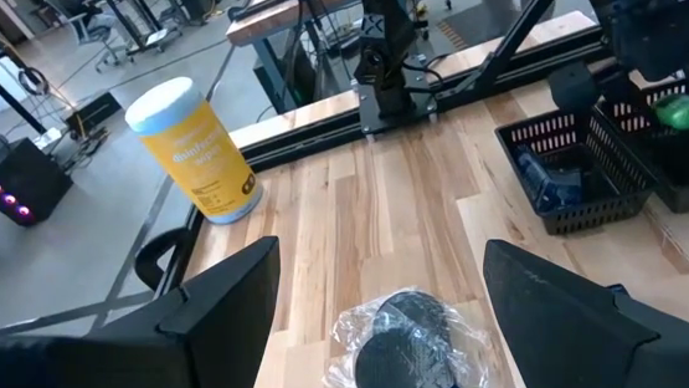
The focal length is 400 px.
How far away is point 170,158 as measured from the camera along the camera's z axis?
573mm

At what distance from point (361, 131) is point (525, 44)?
1.074ft

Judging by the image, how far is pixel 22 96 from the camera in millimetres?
3964

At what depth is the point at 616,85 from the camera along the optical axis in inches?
16.20

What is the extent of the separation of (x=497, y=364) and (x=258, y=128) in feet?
2.160

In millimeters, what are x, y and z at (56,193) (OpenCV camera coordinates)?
(-2341, -4, 3252)

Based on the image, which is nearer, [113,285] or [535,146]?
[535,146]

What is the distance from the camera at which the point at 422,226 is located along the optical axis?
1.658 feet

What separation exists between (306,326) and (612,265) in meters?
0.323

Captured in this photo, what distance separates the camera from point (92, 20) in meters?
5.301

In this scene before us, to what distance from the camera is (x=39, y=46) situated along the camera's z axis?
208.26 inches

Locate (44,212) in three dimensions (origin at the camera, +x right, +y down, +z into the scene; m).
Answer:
(-2.354, 0.142, 3.133)

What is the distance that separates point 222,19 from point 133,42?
121.4cm

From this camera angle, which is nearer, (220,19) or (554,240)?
(554,240)

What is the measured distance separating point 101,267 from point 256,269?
9.004ft

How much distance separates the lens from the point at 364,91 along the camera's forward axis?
760 millimetres

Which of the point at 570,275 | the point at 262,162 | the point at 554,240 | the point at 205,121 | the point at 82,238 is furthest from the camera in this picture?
the point at 82,238

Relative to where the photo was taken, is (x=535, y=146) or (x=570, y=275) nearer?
(x=570, y=275)

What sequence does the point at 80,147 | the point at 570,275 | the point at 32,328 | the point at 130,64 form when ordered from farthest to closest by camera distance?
the point at 130,64, the point at 80,147, the point at 32,328, the point at 570,275

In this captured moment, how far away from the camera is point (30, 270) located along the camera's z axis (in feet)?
8.739

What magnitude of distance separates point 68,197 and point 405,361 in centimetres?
377.7

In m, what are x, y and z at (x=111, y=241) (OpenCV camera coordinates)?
(-1.492, 0.306, 2.563)

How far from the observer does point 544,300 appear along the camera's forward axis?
0.077 m
